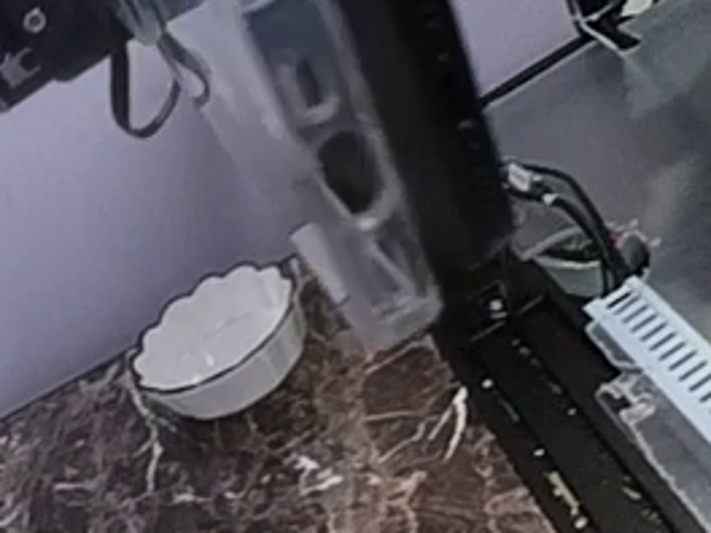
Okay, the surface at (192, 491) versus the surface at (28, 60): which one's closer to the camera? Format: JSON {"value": "surface at (28, 60)"}
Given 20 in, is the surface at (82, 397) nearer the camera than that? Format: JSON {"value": false}
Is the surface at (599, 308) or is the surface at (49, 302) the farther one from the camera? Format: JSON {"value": "surface at (49, 302)"}
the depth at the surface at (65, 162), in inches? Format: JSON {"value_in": 31.3}
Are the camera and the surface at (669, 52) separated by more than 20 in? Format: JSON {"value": true}
